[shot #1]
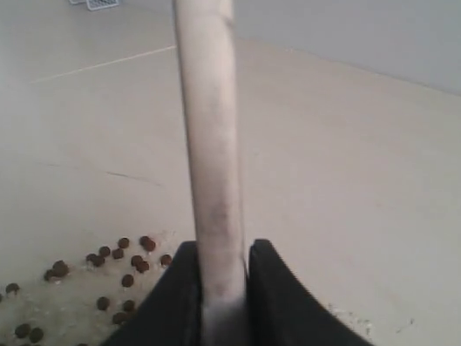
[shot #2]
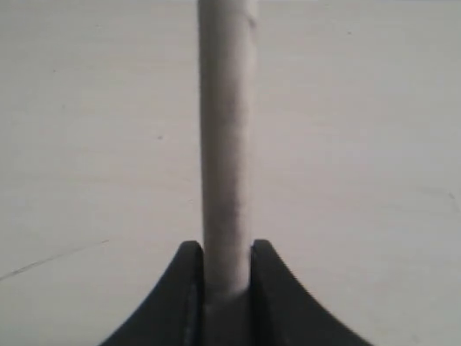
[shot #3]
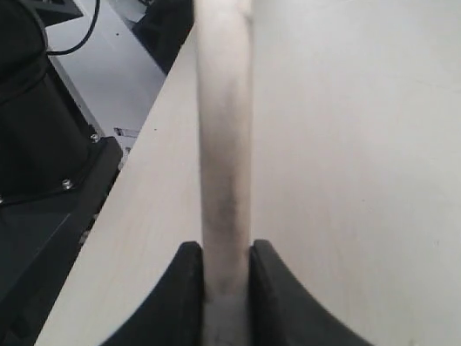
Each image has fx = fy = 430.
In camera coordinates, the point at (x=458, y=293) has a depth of 8.9 inches.
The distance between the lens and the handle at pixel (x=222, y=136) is 3.3 inches.
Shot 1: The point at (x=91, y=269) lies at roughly 11.3 inches from the camera.
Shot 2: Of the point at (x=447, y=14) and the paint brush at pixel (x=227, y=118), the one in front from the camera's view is the paint brush at pixel (x=227, y=118).
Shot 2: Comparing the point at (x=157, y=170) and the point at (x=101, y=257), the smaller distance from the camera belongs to the point at (x=101, y=257).
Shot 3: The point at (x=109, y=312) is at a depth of 11.2 inches.
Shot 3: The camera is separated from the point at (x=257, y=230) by 11.9 inches.
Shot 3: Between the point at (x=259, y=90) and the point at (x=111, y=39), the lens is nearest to the point at (x=259, y=90).
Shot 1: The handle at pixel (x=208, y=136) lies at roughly 3.2 inches from the camera.
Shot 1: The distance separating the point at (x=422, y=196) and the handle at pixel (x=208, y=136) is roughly 11.1 inches.
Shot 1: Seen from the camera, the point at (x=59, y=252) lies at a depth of 12.0 inches.
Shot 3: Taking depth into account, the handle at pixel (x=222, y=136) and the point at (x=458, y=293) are 7.7 inches apart.
